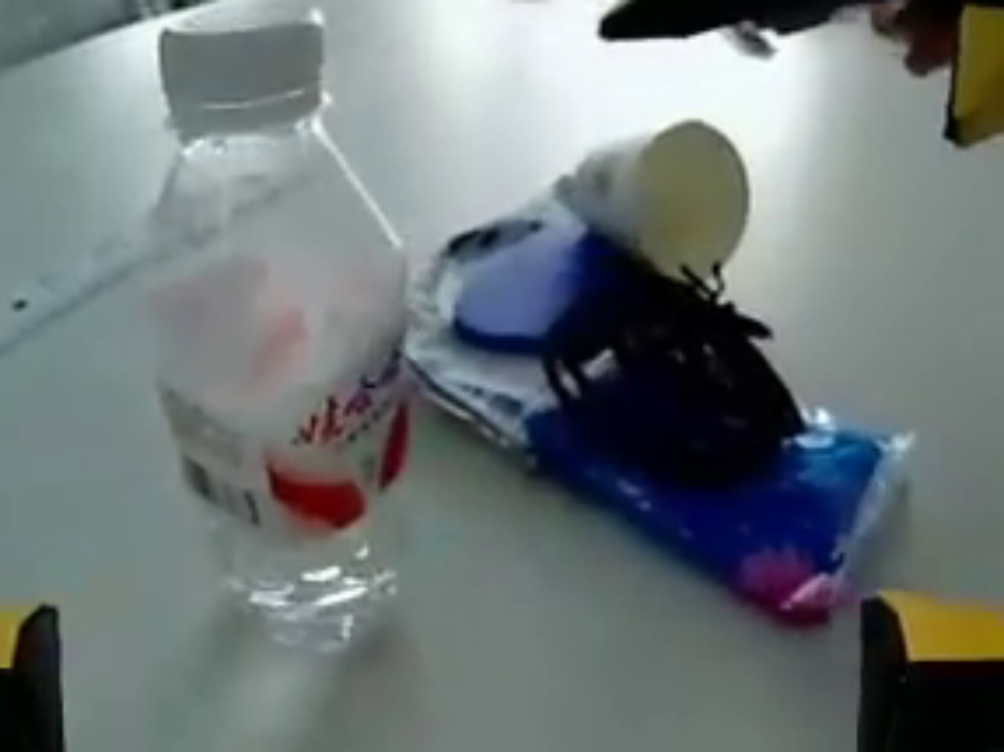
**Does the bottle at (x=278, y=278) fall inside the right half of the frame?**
no

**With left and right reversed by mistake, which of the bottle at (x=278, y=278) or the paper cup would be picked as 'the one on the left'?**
the paper cup

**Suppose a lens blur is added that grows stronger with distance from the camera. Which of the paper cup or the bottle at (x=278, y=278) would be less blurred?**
the bottle

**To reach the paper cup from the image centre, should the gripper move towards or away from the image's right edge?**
towards

